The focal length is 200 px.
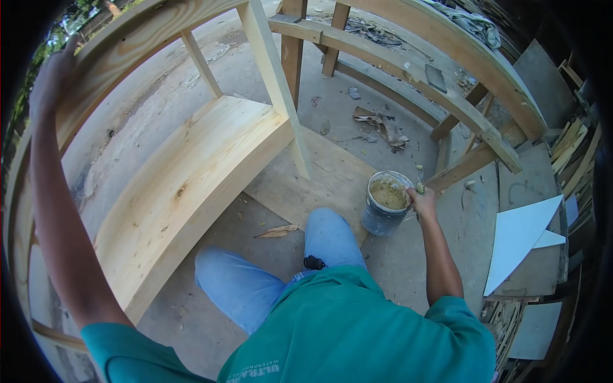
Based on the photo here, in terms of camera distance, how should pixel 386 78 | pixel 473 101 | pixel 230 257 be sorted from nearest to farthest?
pixel 230 257 < pixel 473 101 < pixel 386 78

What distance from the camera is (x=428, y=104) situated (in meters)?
1.225

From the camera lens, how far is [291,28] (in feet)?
1.413

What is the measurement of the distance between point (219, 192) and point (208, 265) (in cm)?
24.0

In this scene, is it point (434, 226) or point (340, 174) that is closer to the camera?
point (434, 226)

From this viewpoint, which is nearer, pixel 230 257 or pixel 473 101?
pixel 230 257

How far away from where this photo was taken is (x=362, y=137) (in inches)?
39.62

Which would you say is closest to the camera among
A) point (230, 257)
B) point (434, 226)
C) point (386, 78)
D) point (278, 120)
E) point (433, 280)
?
point (433, 280)

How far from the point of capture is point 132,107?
0.964 meters

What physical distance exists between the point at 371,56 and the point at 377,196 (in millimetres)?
509

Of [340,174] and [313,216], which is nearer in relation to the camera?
[313,216]

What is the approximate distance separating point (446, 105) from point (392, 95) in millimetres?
887

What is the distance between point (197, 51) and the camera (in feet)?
1.565

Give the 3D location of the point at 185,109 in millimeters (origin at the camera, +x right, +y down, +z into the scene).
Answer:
(-757, -533, 1002)

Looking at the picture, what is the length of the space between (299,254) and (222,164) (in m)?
0.510

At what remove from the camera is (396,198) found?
74.2 centimetres

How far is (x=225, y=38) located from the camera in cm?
129.4

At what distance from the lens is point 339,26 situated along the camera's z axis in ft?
2.499

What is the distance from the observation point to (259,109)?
0.533 meters

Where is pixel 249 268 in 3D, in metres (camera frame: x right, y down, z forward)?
(-0.163, 0.212, 0.526)

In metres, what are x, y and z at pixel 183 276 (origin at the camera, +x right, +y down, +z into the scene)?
(-0.542, 0.364, 0.702)

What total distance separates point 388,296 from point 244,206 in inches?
29.86

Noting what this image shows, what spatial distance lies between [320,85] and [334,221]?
0.892 m
